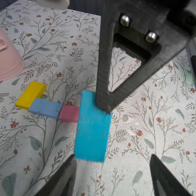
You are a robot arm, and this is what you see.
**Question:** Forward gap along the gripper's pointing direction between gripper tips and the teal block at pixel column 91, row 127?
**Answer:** Around 1.4 centimeters forward.

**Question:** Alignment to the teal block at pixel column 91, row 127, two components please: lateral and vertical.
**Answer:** Slide 1.9 centimeters left and 2.2 centimeters up.

